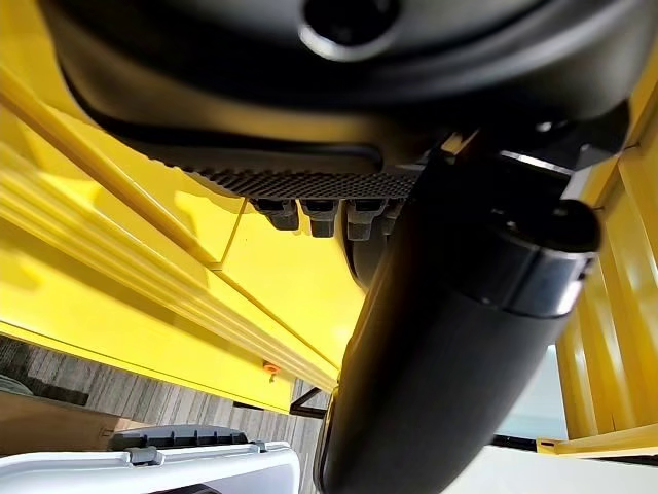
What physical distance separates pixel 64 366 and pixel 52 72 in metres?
0.834

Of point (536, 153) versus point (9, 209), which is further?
point (9, 209)

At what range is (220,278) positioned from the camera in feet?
0.596

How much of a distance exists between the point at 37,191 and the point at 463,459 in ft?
0.543

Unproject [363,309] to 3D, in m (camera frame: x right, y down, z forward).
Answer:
(0.005, 0.013, 0.082)

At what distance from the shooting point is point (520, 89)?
1.87 inches

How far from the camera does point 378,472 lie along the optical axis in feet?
0.283

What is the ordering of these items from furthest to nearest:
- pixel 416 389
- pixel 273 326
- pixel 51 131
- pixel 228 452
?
pixel 228 452, pixel 273 326, pixel 51 131, pixel 416 389

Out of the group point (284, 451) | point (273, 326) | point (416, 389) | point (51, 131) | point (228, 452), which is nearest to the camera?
point (416, 389)

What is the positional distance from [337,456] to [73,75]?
106mm

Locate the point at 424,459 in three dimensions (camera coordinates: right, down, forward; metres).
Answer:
(0.020, 0.051, 0.081)

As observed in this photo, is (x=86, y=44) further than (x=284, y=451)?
No

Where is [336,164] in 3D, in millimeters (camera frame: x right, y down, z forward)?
(-2, -20, 66)

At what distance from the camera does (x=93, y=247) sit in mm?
142

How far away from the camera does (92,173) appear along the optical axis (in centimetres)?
12.0

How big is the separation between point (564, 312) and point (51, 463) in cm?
26.4

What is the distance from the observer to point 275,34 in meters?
0.043

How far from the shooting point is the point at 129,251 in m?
0.146

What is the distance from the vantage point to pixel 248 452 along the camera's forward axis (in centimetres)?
33.1

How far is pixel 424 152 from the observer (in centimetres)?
6.2

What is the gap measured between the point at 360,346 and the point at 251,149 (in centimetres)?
5.3
